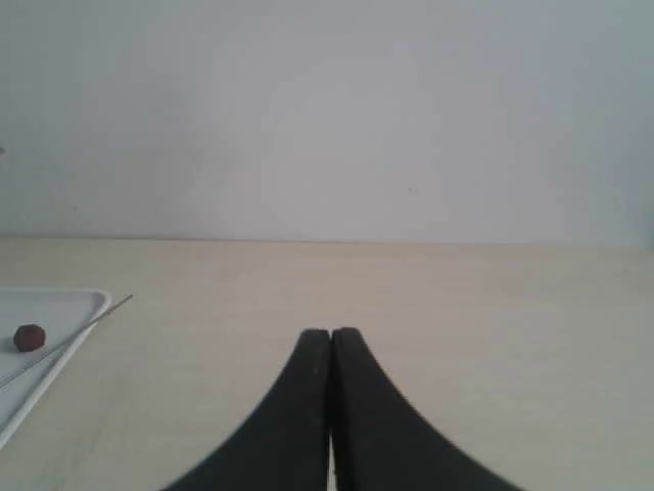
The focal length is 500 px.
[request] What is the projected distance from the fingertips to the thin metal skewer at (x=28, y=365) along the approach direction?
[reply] ~10.6 in
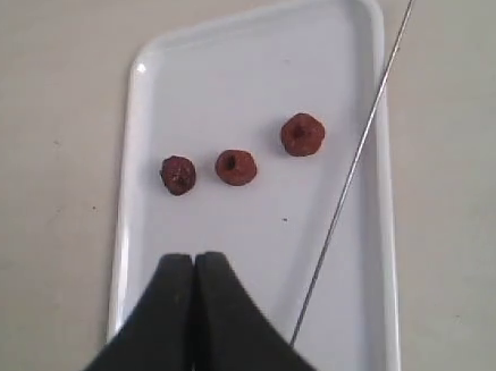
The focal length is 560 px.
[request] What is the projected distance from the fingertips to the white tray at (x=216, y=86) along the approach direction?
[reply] ~11.1 in
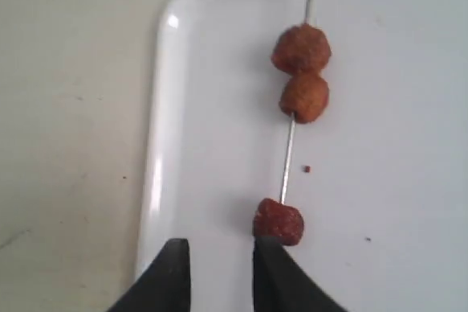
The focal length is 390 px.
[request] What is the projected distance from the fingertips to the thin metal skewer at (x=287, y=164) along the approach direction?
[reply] ~3.5 in
